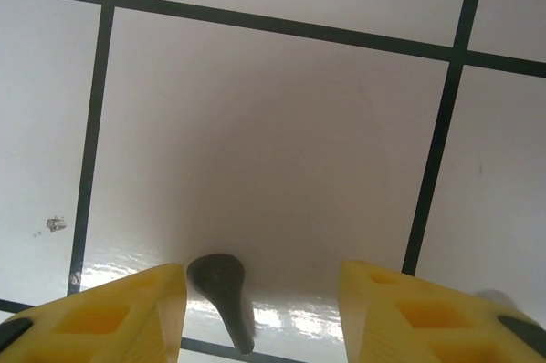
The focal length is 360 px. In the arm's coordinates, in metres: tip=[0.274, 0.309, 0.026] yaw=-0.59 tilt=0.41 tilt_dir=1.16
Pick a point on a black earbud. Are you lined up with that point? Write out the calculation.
Black earbud: at (222, 292)
Where the gripper would land: (264, 259)
Gap right in the picture ~ -0.011 m
Gap up in the picture ~ -0.006 m
Picture right, in the arm's axes = (cos(yaw), sin(yaw)) = (cos(-0.59), sin(-0.59)) = (0.831, -0.556)
Picture up, in the arm's axes = (-sin(yaw), cos(yaw)) = (0.556, 0.831)
Move = gap right * picture right + gap up * picture up = -0.011 * (0.831, -0.556) + (-0.006) * (0.556, 0.831) = (-0.012, 0.001) m
New position = tip + move = (0.274, 0.309) + (-0.012, 0.001) = (0.262, 0.310) m
Distance to move = sqrt((-0.012)**2 + 0.001**2) = 0.012 m
Lined up (within 0.02 m)? 0.012 < 0.02, so yes
